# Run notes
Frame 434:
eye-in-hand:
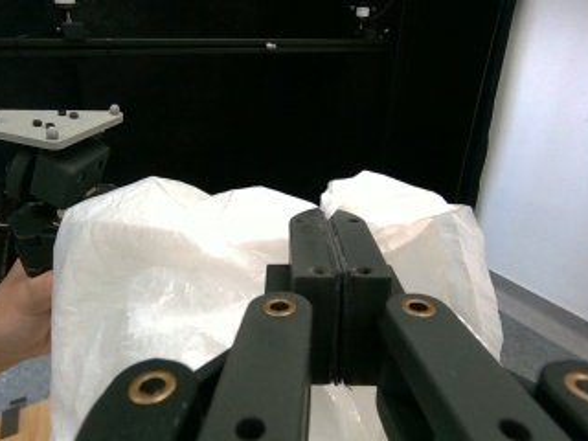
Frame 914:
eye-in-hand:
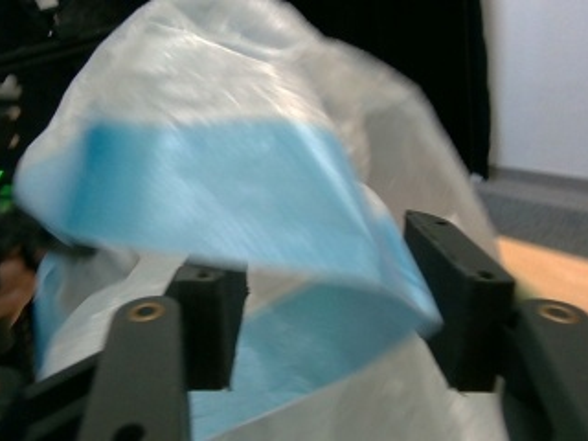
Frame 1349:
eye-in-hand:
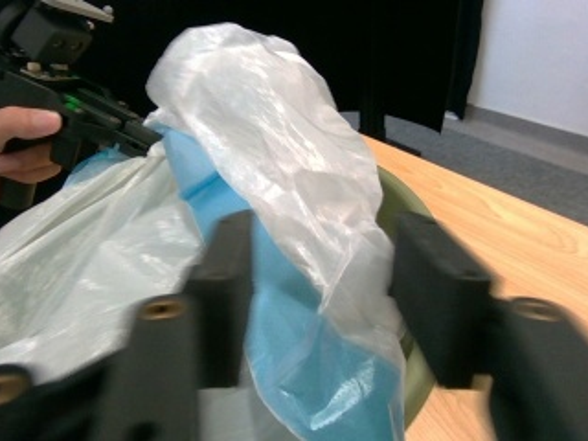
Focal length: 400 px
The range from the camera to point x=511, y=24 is 1.6 metres.
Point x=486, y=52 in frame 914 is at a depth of 1.7 metres.
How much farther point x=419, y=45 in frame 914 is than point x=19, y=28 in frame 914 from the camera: 0.5 metres.
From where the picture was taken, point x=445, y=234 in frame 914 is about 0.1 metres away.
